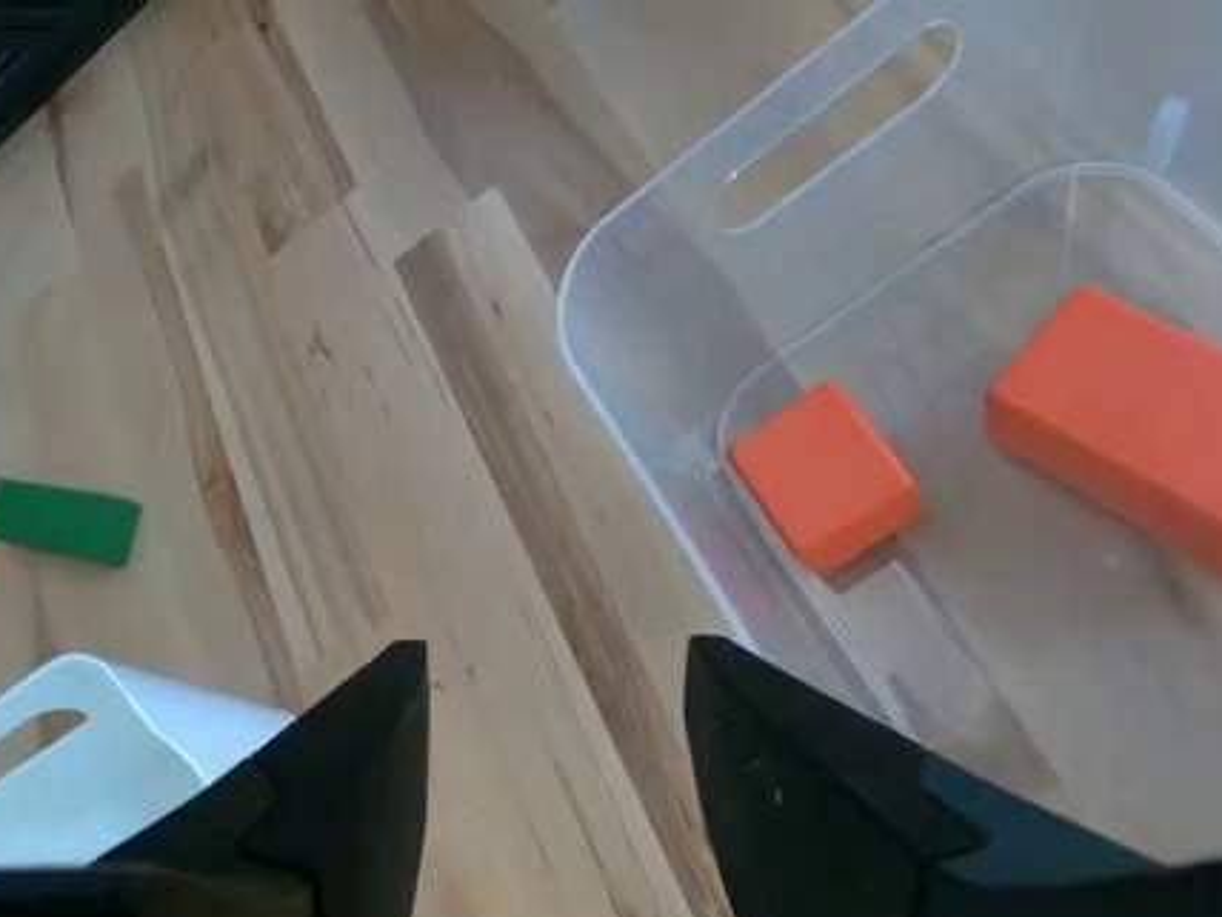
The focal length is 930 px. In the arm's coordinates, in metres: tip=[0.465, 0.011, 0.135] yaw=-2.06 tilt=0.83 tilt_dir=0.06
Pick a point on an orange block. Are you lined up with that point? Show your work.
Orange block: pixel (826, 481)
Spot straight below the gripper: (810, 753)
Gap right in the picture ≈ 0.017 m
Gap up in the picture ≈ 0.055 m
Picture right, in the arm's axes = (cos(yaw), sin(yaw)) = (cos(-2.06), sin(-2.06)) = (-0.470, -0.883)
Picture up, in the arm's axes = (-sin(yaw), cos(yaw)) = (0.883, -0.470)
Move = gap right × picture right + gap up × picture up = 0.017 × (-0.470, -0.883) + 0.055 × (0.883, -0.470) = (0.041, -0.041) m
New position = tip + move = (0.465, 0.011) + (0.041, -0.041) = (0.506, -0.030) m
Distance to move = √(0.041² + (-0.041)²) = 0.058 m
Lined up (within 0.02 m)? 0.058 ≥ 0.02, so no
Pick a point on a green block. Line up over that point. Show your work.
Green block: pixel (52, 518)
Spot straight below the gripper: (810, 753)
Gap right in the picture ≈ -0.272 m
Gap up in the picture ≈ 0.099 m
Picture right, in the arm's axes = (cos(yaw), sin(yaw)) = (cos(-2.06), sin(-2.06)) = (-0.470, -0.883)
Picture up, in the arm's axes = (-sin(yaw), cos(yaw)) = (0.883, -0.470)
Move = gap right × picture right + gap up × picture up = -0.272 × (-0.470, -0.883) + 0.099 × (0.883, -0.470) = (0.215, 0.194) m
New position = tip + move = (0.465, 0.011) + (0.215, 0.194) = (0.680, 0.205) m
Distance to move = √(0.215² + 0.194²) = 0.290 m
Lined up before moving (within 0.02 m)? 0.290 ≥ 0.02, so no
